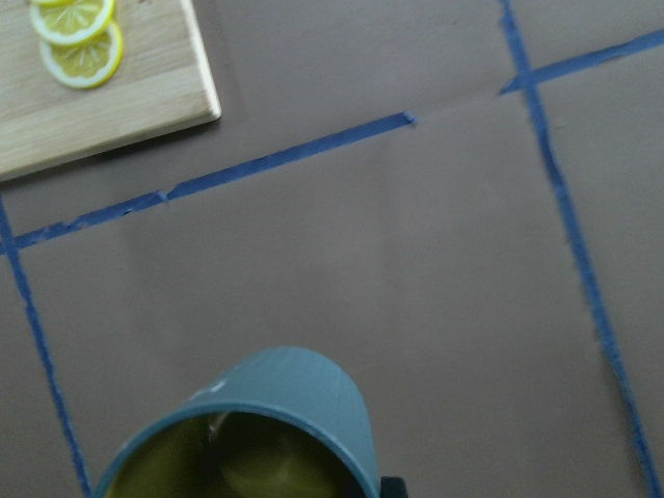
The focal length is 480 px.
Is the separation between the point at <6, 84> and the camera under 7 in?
No
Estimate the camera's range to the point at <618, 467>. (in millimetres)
330 mm
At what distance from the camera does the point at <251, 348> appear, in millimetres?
351 mm
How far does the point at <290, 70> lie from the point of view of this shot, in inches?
13.4 in
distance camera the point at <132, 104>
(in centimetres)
33.4 cm
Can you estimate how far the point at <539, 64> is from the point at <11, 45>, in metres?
0.370 m
